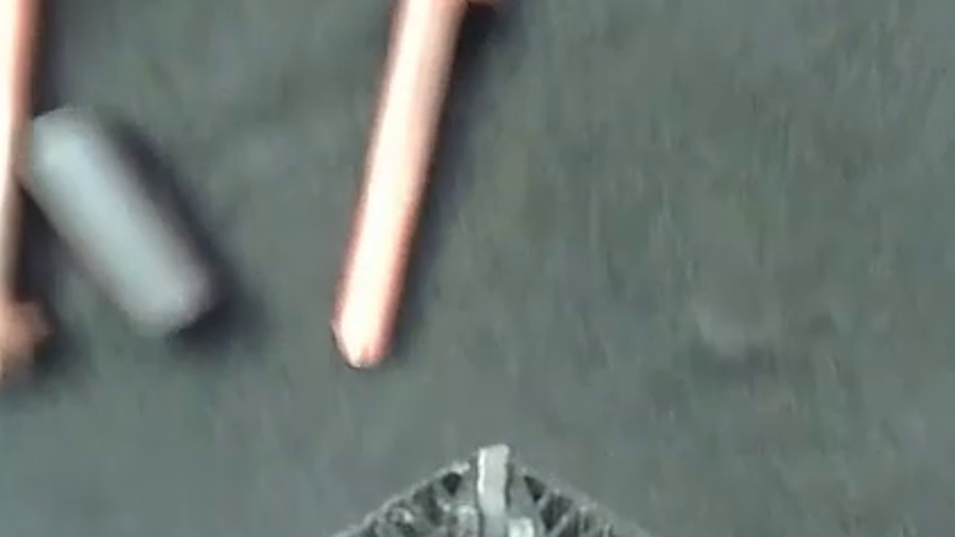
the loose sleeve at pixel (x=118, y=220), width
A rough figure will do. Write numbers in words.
two centimetres
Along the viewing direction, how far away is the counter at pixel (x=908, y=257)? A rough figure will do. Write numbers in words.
eighteen centimetres
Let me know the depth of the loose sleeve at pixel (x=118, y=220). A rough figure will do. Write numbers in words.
seventeen centimetres
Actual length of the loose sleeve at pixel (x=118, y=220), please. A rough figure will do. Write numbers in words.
four centimetres
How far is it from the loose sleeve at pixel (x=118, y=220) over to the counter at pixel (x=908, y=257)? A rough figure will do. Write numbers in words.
thirteen centimetres
